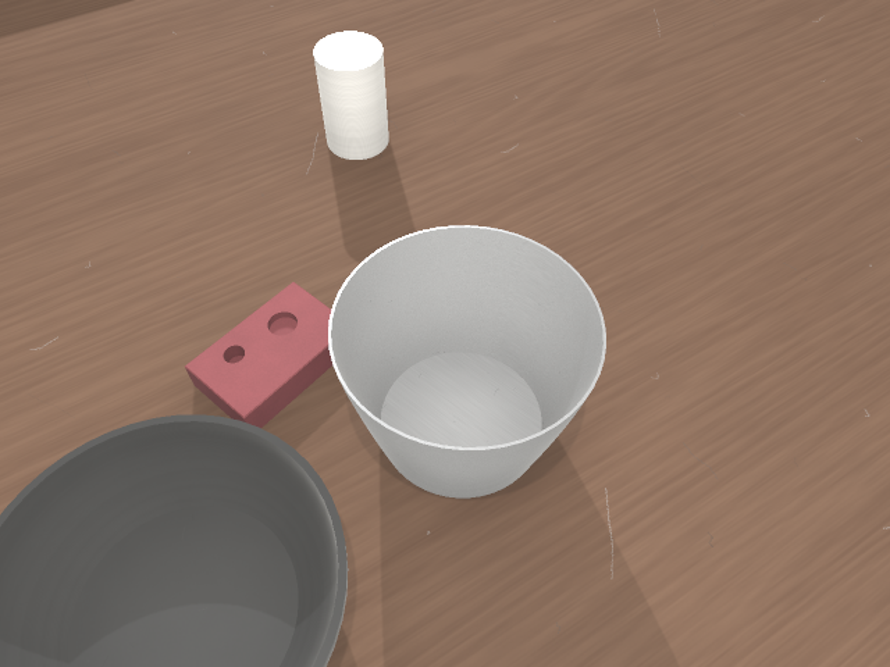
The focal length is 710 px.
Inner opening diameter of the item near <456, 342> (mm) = 94
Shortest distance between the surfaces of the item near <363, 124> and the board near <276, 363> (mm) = 104
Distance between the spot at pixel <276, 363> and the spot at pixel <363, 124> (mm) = 152
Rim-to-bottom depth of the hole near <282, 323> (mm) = 4
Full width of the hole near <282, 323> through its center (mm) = 13
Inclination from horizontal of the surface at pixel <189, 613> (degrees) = 0
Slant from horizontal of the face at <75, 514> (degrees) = 59
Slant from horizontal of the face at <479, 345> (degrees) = 77
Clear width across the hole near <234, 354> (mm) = 9
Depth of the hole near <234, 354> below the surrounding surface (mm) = 8
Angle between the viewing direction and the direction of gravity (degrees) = 36
